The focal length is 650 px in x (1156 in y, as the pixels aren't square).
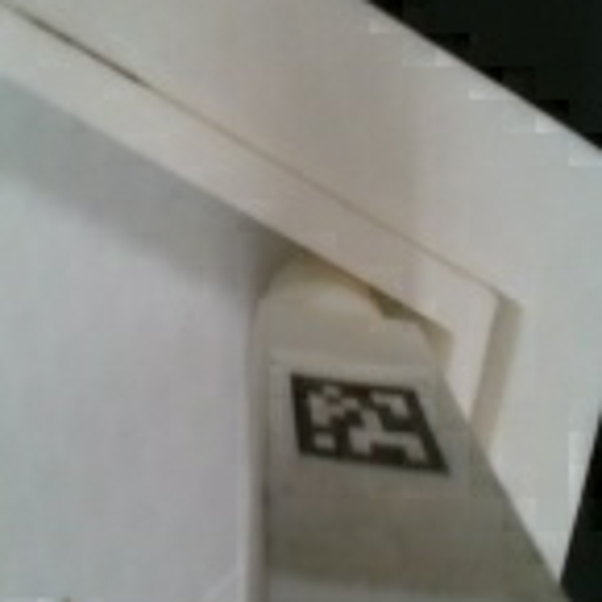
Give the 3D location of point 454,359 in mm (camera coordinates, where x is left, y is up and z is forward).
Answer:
(-30, -6, 128)

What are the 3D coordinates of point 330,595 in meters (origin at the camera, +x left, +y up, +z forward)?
(-0.003, -0.016, 0.064)

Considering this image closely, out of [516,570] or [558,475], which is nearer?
[516,570]

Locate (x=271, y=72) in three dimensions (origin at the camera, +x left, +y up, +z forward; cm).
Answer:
(0.5, 2.3, 11.9)

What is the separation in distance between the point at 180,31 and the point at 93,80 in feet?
0.053

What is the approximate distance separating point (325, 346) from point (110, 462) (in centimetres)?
7.3

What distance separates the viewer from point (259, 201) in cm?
12.2

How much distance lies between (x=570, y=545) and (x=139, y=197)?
0.116 m

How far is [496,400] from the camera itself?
0.130 metres

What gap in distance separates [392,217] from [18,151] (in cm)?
8.0

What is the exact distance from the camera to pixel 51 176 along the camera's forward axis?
0.143 metres

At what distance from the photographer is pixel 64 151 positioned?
0.143 meters

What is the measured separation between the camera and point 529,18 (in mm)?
148

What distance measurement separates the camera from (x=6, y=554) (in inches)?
6.03

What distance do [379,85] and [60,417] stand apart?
8.4cm

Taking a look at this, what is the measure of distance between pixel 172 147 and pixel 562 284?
7.6 cm

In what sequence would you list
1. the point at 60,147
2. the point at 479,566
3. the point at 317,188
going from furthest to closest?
the point at 60,147, the point at 317,188, the point at 479,566

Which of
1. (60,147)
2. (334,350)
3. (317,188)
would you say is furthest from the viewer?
(60,147)

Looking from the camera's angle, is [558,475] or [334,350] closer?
[334,350]

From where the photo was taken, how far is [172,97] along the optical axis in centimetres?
11.8

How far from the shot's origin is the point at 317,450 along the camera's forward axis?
0.249ft

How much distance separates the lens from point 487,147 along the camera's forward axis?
0.404ft

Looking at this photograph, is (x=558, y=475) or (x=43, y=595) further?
(x=43, y=595)
